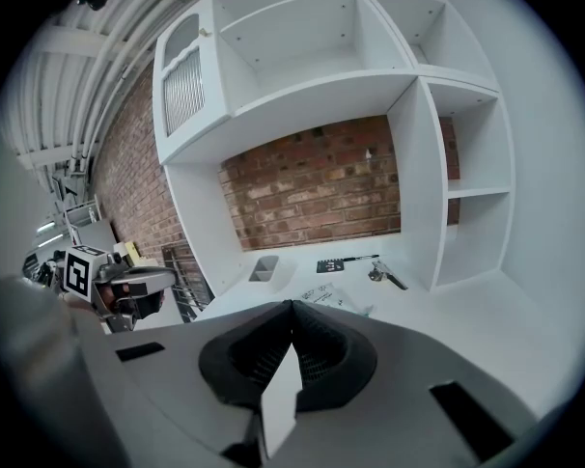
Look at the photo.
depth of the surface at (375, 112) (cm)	34.4
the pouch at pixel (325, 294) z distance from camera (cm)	41.2
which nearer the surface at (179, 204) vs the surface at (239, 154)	surface at (179, 204)
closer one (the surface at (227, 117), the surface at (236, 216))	surface at (227, 117)
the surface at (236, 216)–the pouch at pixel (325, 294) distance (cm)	55.9
